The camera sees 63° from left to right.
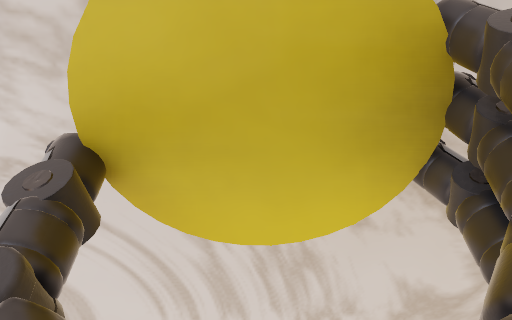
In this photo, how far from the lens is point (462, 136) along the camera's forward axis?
117mm

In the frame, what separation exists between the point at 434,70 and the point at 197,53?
0.06 m

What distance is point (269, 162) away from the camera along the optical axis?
0.13 m

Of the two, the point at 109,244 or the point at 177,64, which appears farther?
the point at 109,244

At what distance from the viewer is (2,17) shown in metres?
0.17

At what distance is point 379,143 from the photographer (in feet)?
0.42

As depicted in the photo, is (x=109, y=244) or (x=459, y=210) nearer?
(x=459, y=210)

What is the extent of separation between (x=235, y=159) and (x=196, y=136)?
1.4 cm

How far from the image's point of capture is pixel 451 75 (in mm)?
115

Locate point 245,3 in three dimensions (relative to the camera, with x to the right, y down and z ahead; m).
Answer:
(-0.003, -0.038, 0.102)

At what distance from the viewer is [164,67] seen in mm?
112

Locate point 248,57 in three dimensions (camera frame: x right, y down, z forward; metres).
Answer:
(-0.002, -0.027, 0.110)

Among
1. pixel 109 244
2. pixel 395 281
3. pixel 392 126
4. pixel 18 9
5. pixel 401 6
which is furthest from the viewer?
pixel 395 281

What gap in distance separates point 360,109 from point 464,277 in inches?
8.95

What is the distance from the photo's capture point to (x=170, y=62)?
0.11 meters

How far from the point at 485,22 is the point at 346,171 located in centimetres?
5.7

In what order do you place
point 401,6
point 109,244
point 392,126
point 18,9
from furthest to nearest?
point 109,244 → point 18,9 → point 392,126 → point 401,6

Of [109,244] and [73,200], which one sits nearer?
[73,200]

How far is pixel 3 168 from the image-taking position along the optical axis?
0.21m

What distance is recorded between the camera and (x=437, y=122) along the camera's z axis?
0.12 m

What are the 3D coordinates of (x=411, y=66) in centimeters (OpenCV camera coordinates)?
(4.2, -2.5, 11.2)

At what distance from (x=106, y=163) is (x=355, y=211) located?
8.5cm

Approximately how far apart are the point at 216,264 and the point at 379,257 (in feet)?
0.35
